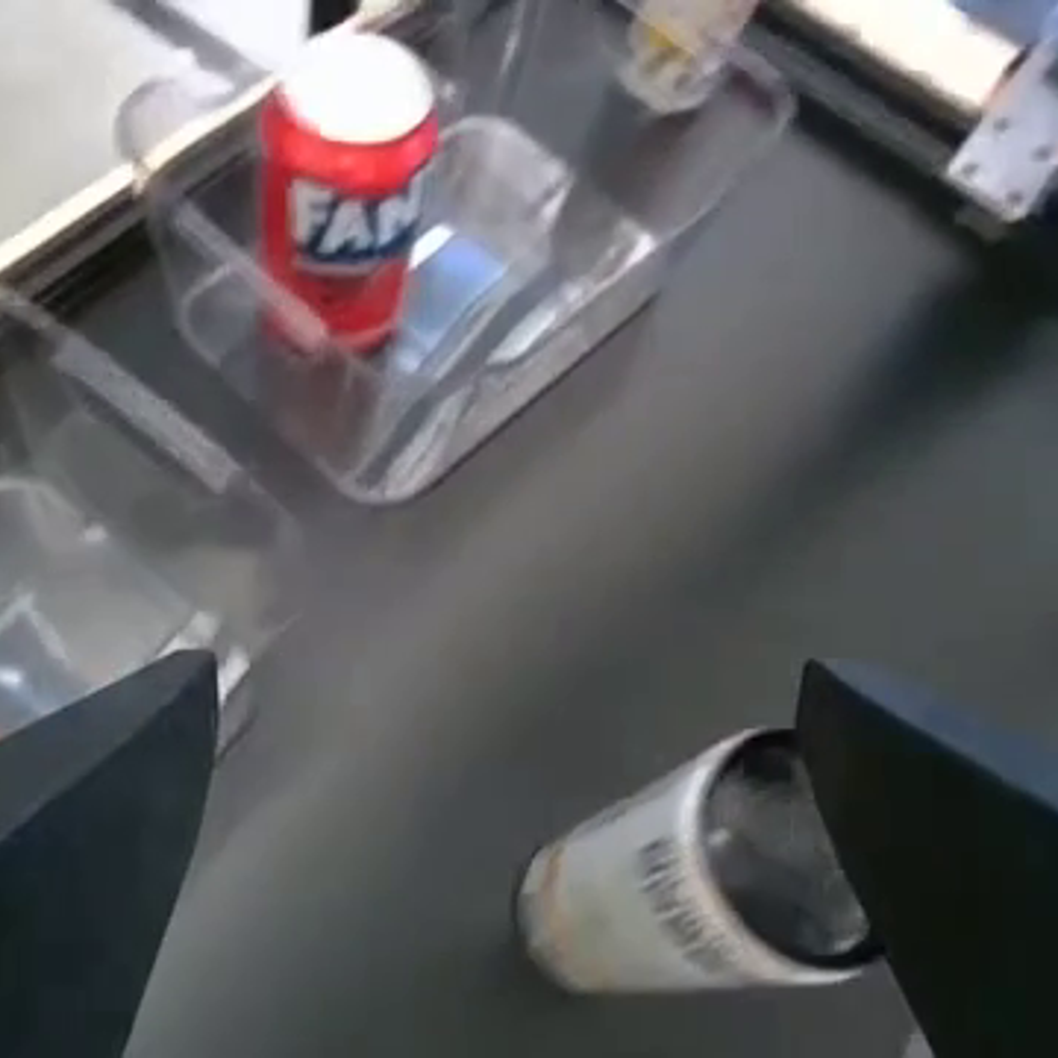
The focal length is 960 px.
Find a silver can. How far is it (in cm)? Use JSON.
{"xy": [686, 897], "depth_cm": 21.6}
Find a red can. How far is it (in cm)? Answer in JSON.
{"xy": [345, 121], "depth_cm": 33.4}
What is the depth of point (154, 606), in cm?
37.8
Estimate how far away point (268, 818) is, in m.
0.351
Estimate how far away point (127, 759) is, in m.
0.081
